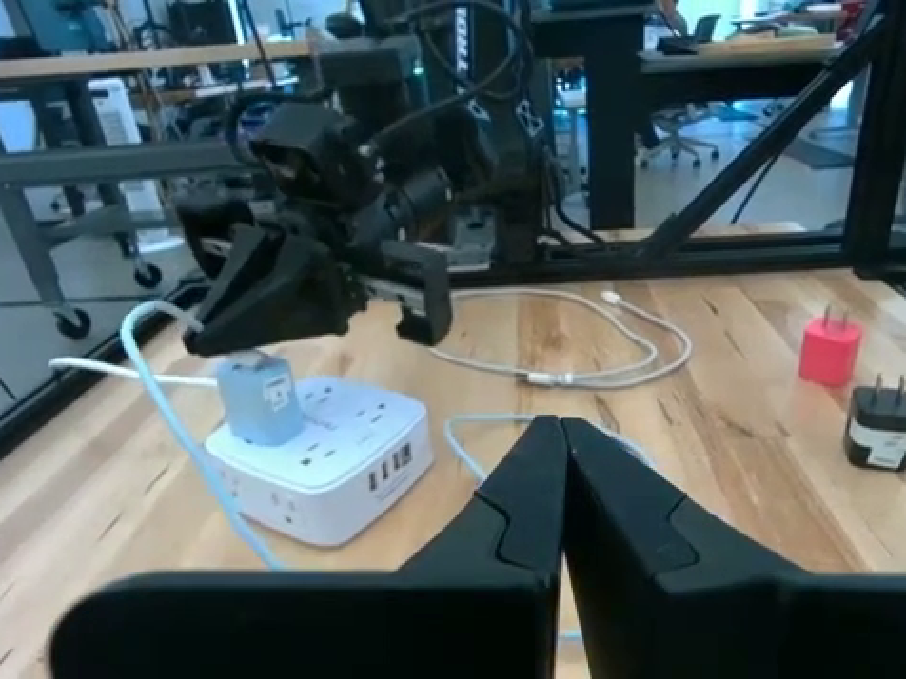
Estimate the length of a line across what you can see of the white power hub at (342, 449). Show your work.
Actual span ≈ 11.5 cm
Opposite edges: (240, 508), (422, 404)
Apparent span = sqrt((422 - 240)^2 + (508 - 404)^2) = 210 px
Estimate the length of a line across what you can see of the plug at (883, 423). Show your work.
Actual span ≈ 4.7 cm
Opposite edges: (876, 468), (889, 389)
Apparent span = sqrt((889 - 876)^2 + (468 - 389)^2) = 80 px
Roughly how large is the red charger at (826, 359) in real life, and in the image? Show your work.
Actual span ≈ 4.4 cm
Opposite edges: (822, 382), (835, 323)
Apparent span = sqrt((835 - 822)^2 + (382 - 323)^2) = 60 px
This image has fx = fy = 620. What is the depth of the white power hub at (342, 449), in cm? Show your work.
Distance = focal length * actual span / apparent span = 620 * 11.5 / 210 = 34.0 cm
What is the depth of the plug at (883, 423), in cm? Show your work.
Distance = focal length * actual span / apparent span = 620 * 4.7 / 80 = 36.4 cm
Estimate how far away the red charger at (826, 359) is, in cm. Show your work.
Distance = focal length * actual span / apparent span = 620 * 4.4 / 60 = 45.5 cm
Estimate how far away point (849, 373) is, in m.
0.450
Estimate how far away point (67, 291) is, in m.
3.035
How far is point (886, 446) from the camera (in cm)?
35.3
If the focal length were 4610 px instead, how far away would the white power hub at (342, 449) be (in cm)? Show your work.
Distance = focal length * actual span / apparent span = 4610 * 11.5 / 210 = 252.5 cm
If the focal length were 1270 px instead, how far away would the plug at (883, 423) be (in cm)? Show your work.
Distance = focal length * actual span / apparent span = 1270 * 4.7 / 80 = 74.6 cm
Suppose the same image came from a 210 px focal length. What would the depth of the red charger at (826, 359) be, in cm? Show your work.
Distance = focal length * actual span / apparent span = 210 * 4.4 / 60 = 15.4 cm
